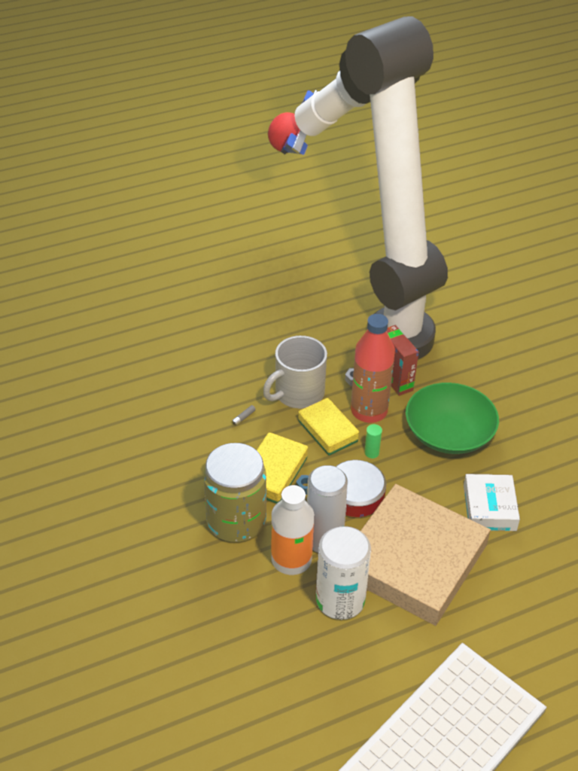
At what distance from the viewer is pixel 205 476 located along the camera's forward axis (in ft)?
4.862

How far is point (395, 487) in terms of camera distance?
1563 mm

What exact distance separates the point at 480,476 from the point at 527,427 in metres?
0.158

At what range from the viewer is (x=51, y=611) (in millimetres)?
1452

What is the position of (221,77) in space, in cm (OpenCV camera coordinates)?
(-15.0, -68.6, 243.5)

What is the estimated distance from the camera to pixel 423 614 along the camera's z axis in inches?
56.85

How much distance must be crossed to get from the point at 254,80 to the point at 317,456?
110.8 centimetres

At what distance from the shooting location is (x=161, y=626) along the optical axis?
56.63 inches

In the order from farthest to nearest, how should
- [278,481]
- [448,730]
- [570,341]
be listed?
1. [570,341]
2. [278,481]
3. [448,730]

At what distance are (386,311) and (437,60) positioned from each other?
97.4cm

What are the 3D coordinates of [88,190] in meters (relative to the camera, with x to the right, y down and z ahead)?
(-0.390, -0.379, 2.125)

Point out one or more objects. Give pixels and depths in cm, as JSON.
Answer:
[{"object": "can", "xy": [342, 572], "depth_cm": 137.0}, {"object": "cylinder", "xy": [372, 441], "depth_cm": 162.3}]

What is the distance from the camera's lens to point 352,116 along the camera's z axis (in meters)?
2.329

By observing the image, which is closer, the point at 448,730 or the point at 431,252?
the point at 448,730

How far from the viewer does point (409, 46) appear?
1510 millimetres

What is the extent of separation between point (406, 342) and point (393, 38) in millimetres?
458

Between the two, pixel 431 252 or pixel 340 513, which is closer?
pixel 340 513

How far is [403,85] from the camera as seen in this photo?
1.538 metres
